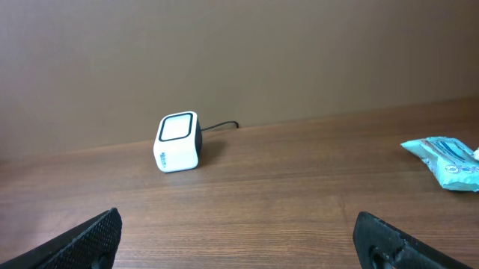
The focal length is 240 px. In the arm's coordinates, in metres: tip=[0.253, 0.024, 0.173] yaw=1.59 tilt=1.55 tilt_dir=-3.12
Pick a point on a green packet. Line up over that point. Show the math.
Green packet: pixel (446, 155)
Where the gripper would land: below the picture
Offset right in the picture ≈ 0.264 m
Offset up in the picture ≈ 0.223 m
Picture right, in the arm's axes = (cos(yaw), sin(yaw)) = (cos(1.59), sin(1.59)) = (-0.019, 1.000)
Picture up, in the arm's axes = (-sin(yaw), cos(yaw)) = (-1.000, -0.019)
Move = offset right × picture right + offset up × picture up = 0.264 × (-0.019, 1.000) + 0.223 × (-1.000, -0.019) = (-0.228, 0.260) m
Goal = tip + move = (0.253, 0.024) + (-0.228, 0.260) = (0.025, 0.284) m
Distance to move = √((-0.228)² + 0.260²) = 0.346 m
Lined up to begin with (within 0.02 m)? 0.346 ≥ 0.02, so no
